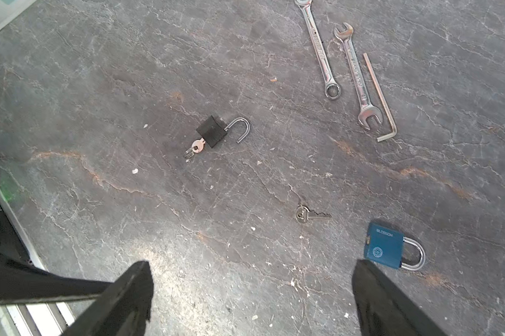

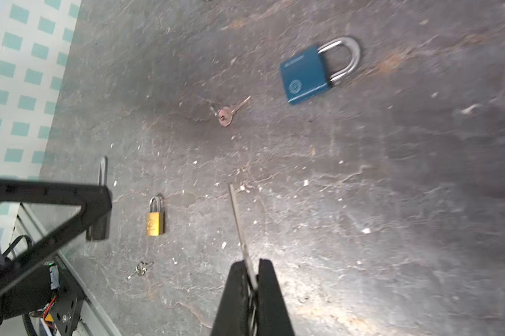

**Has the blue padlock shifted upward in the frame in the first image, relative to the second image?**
No.

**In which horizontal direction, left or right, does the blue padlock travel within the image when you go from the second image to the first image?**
Right.

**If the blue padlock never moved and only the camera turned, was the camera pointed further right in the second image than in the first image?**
Yes.

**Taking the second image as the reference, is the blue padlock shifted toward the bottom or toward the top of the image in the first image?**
Toward the bottom.

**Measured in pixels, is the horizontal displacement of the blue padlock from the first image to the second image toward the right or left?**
Left.

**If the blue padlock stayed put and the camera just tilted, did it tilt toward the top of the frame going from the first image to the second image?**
No.

